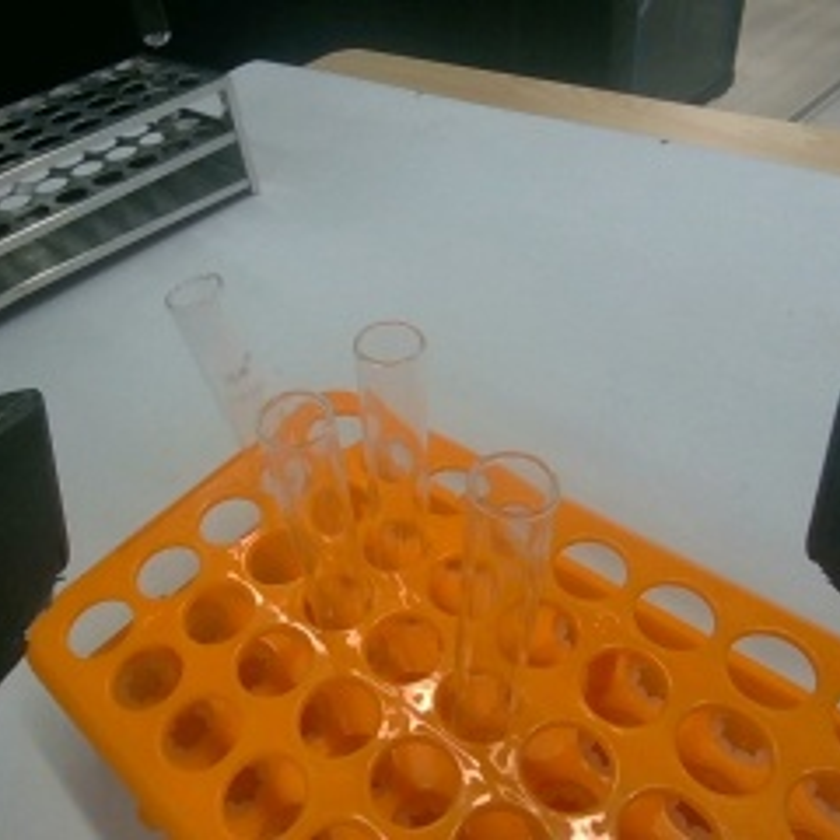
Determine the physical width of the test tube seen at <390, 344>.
~1.4 cm
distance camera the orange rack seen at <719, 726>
~15.9 cm
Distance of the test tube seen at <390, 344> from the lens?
~16.0 cm
